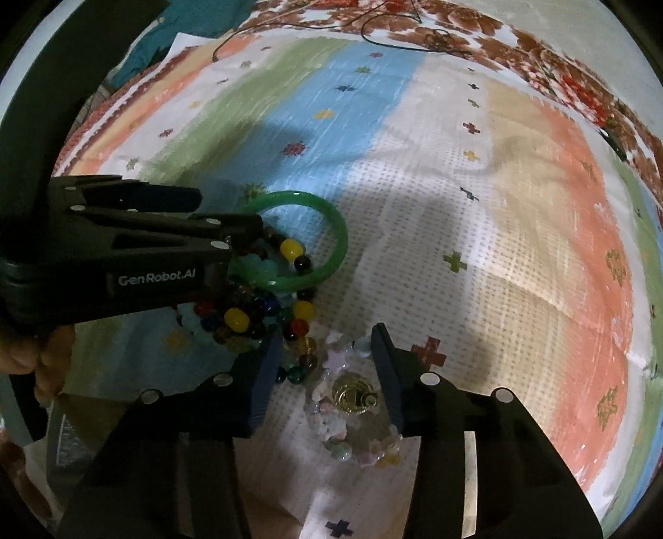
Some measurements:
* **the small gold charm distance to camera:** 11.9 cm
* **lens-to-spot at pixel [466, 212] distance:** 15.2 cm
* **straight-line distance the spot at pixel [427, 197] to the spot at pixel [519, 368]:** 12.6 cm
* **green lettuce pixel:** not in this picture
